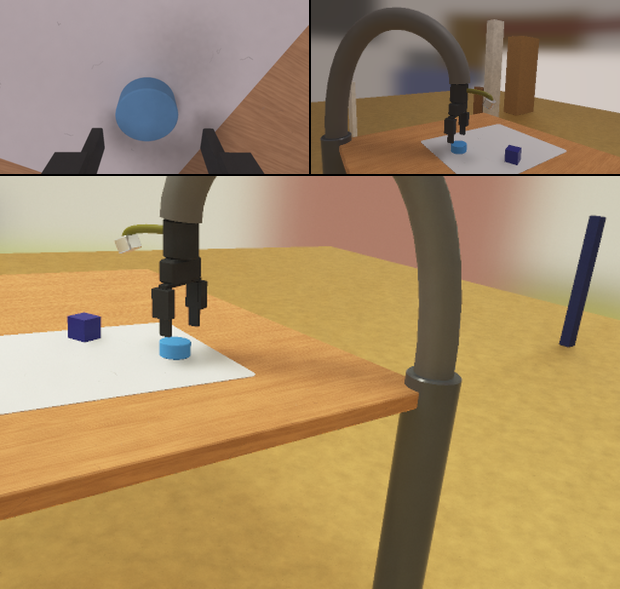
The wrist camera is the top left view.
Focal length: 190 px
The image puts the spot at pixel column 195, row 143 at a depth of 7.9 in.
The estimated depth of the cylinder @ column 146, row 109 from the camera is 6.0 in.
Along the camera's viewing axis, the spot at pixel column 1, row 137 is 7.5 in out.
